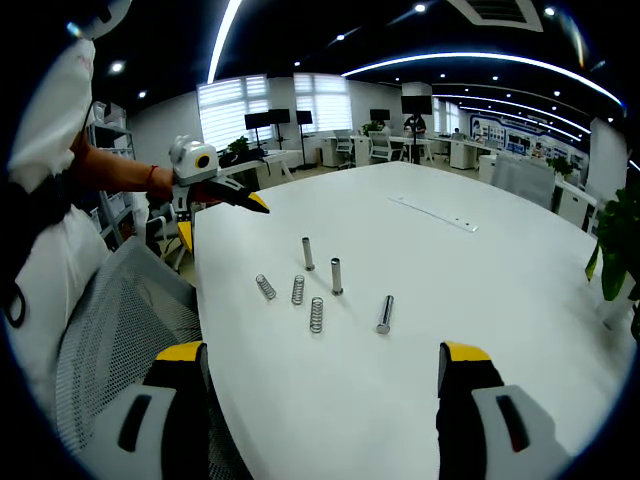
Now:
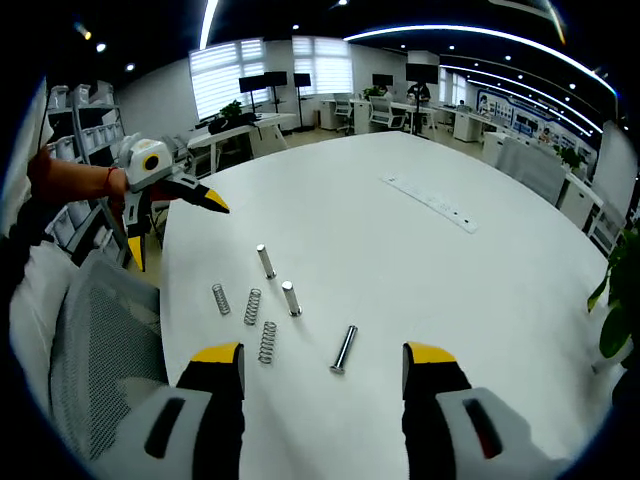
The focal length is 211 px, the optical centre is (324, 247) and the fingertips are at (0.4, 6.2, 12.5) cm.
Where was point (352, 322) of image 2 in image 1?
[388, 293]
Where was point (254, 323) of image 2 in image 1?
[301, 303]
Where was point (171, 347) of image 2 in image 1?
[208, 333]
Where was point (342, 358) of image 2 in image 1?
[385, 319]
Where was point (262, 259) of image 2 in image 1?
[304, 249]
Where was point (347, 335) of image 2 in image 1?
[386, 302]
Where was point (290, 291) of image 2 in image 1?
[336, 266]
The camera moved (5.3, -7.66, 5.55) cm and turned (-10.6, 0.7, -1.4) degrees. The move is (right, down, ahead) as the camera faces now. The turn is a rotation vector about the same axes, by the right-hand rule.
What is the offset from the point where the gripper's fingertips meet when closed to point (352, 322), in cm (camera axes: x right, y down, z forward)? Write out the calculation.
Same point in image 1: (388, 293)
Lens distortion: small
Without the rotation = (388, 293) rotated by (10.6, -0.7, 1.4) degrees = (383, 255)
Parallax in y = 255 - 322 = -67 px
Pixels from centre = 255 - 247 = 8 px
Depth = (focal length * move down - pixels from centre * move ahead) / parallax = (211 * (-7.66) - 8 * 5.55) / (-67) = (-1616.26 - 44.4) / (-67) = -1660.66 / (-67) = 24.8 cm
Right of the camera ≈ 3.5 cm
Down from the camera ≈ 9.2 cm
From the fingertips = (right, down, depth) - fingertips = (3.5, 9.2, 24.8) - (0.4, 6.2, 12.5) = (3.1, 3.0, 12.3) cm
Is that point where the fingertips would close? no
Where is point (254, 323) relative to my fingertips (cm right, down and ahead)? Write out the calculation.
Same point in image 1: (301, 303)
Lens distortion: too large to triangulate
Estimated depth ≈ 25.8 cm
Right of the camera ≈ -9.3 cm
Down from the camera ≈ 10.1 cm
From the fingertips = (right, down, depth) - fingertips = (-9.3, 10.1, 25.8) - (0.4, 6.2, 12.5) = (-9.7, 3.9, 13.3) cm
Is that point where the fingertips would close? no
